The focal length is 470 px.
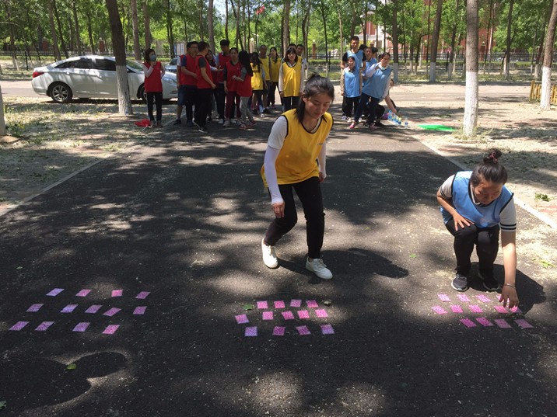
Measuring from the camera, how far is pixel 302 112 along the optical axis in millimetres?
3530

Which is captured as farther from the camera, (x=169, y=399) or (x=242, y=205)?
(x=242, y=205)

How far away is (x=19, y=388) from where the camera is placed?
2.75m

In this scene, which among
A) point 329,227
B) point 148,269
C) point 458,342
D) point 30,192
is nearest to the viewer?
point 458,342

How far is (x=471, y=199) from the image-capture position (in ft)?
11.9

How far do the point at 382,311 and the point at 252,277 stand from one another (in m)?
1.16

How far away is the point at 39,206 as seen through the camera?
5.96m

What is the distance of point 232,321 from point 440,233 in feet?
8.82

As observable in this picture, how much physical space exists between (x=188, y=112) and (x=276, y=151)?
853 cm

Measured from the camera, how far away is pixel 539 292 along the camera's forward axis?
3793 millimetres

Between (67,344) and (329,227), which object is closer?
(67,344)

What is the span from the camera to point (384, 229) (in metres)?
5.17

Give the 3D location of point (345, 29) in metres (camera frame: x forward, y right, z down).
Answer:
(48.58, 6.93, -18.43)

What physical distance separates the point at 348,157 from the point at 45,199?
16.4 ft

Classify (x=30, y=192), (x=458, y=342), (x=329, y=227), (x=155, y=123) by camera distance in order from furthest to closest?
1. (x=155, y=123)
2. (x=30, y=192)
3. (x=329, y=227)
4. (x=458, y=342)

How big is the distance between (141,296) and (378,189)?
152 inches

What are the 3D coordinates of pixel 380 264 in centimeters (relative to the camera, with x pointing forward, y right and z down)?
(433, 93, 51)

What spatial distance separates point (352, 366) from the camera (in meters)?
2.91

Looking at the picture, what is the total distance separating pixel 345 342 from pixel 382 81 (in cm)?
871

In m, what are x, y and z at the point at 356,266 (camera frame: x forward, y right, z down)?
(4.29, 0.71, 0.53)

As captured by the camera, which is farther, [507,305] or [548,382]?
[507,305]

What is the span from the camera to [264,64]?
14.1 meters

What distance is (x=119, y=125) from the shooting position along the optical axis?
12.1 m
